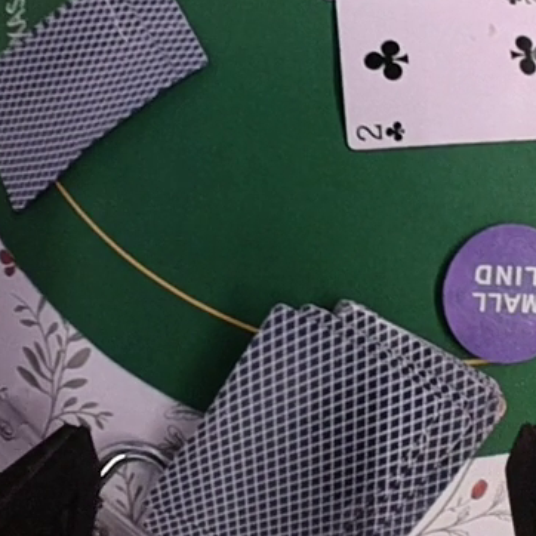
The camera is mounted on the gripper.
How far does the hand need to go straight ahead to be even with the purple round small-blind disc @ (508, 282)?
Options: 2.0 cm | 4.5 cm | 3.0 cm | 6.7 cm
6.7 cm
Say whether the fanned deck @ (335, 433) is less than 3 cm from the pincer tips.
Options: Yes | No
No
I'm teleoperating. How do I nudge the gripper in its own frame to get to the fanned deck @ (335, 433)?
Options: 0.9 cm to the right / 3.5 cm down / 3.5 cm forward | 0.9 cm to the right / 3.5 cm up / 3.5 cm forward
0.9 cm to the right / 3.5 cm down / 3.5 cm forward
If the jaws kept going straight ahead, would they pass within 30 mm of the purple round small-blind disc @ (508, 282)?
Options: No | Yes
No
